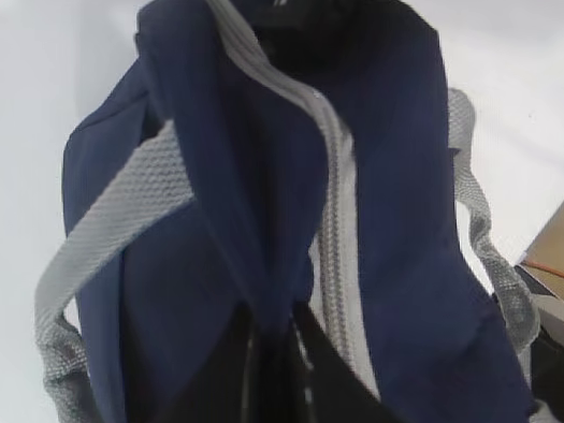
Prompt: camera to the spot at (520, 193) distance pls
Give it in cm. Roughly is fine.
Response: 39 centimeters

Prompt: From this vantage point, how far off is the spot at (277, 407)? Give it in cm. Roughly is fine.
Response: 10 centimeters

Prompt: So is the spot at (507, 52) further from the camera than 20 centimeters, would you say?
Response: Yes

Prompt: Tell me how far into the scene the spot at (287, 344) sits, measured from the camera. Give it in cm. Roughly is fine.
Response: 10 centimeters

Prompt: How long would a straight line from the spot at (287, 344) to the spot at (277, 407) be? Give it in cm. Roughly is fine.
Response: 1 centimeter

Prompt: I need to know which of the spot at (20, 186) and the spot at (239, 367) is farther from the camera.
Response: The spot at (20, 186)

